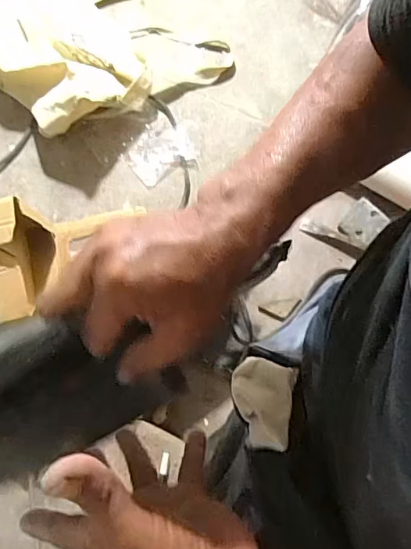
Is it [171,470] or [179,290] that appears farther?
[171,470]

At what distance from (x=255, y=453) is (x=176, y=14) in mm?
741

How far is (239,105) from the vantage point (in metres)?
0.801

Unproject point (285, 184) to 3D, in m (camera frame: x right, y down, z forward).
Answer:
(0.054, -0.061, 0.321)

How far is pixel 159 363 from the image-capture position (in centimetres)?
33.3

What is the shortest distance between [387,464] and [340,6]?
32.04 inches

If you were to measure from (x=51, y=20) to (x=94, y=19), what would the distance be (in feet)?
0.281

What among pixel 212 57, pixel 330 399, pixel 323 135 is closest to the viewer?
pixel 323 135

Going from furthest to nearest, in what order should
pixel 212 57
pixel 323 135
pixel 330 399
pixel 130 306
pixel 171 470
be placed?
1. pixel 212 57
2. pixel 171 470
3. pixel 330 399
4. pixel 323 135
5. pixel 130 306

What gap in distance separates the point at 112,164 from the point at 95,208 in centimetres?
9.3

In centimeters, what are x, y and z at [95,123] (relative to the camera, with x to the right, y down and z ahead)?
(-18.0, -24.7, 75.3)

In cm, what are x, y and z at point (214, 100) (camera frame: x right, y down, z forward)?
(1.6, -30.4, 80.3)

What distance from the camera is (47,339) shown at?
300 mm

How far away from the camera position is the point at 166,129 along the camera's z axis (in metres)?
0.771

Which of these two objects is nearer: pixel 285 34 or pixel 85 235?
pixel 85 235

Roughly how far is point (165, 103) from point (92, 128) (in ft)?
0.438

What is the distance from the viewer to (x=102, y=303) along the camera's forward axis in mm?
288

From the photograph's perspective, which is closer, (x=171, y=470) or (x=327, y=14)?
(x=171, y=470)

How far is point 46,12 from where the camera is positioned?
0.784 metres

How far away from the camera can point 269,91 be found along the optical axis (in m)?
0.812

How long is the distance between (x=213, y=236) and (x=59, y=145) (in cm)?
55.9

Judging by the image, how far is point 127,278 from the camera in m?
0.280

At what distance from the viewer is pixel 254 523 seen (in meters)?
0.440
